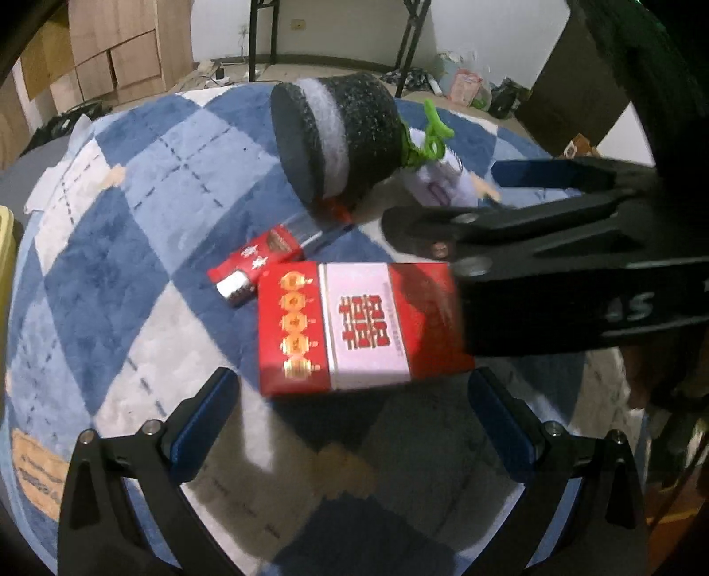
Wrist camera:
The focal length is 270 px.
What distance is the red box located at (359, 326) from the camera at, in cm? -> 10 cm
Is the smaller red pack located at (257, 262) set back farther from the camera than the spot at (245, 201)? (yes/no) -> no
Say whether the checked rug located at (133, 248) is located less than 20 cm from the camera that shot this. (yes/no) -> yes
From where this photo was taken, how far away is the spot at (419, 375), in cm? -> 10 cm
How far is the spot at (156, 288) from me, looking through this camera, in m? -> 0.12 m
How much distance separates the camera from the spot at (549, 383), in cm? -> 13 cm
